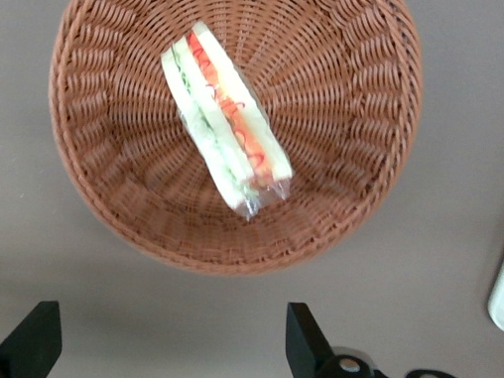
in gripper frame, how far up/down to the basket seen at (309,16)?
Shift 16.3 cm up.

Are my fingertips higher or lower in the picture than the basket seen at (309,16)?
In the picture, the fingertips appear lower than the basket seen at (309,16).

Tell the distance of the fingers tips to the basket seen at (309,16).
26.4 cm in a straight line.

